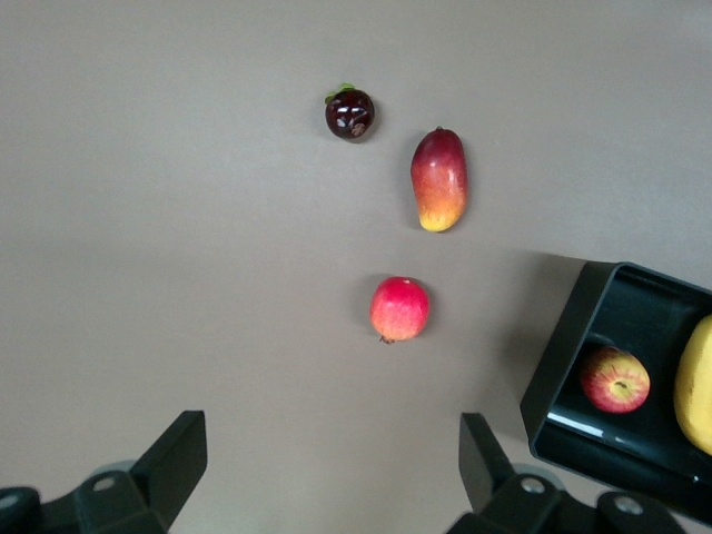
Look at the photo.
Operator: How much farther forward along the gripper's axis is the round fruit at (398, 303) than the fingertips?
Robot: About 35.8 cm.
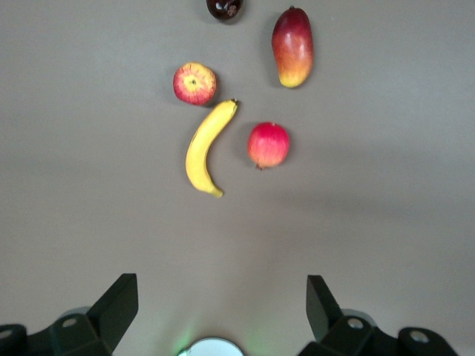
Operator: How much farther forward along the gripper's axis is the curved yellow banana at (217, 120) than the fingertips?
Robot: About 36.9 cm.
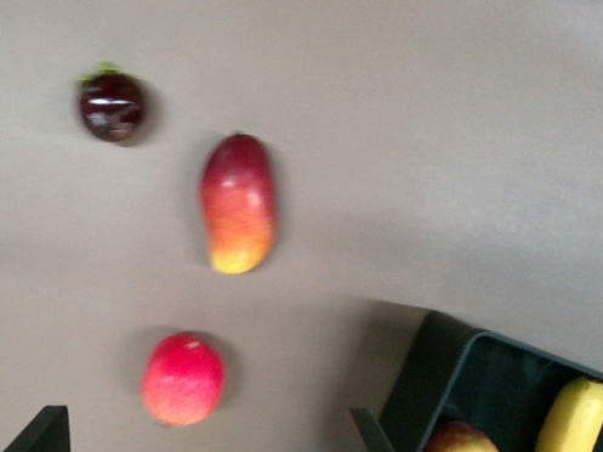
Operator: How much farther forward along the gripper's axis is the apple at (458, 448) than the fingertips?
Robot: About 24.3 cm.
